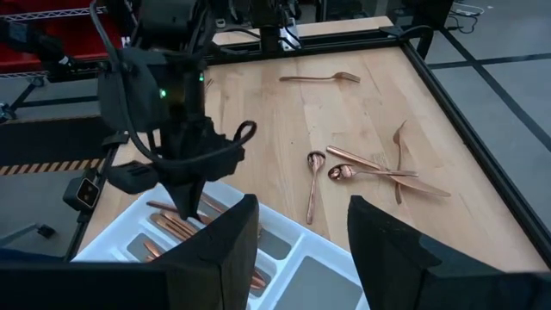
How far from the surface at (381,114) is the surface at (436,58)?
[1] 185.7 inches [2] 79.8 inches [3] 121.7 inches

2

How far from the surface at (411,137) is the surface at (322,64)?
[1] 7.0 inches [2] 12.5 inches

2

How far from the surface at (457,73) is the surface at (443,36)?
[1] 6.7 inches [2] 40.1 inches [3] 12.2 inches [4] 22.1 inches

4

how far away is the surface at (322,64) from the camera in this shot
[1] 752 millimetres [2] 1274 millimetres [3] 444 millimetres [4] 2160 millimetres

1

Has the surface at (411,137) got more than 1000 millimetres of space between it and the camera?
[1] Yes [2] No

2

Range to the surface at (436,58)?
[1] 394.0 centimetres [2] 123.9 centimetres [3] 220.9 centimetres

3

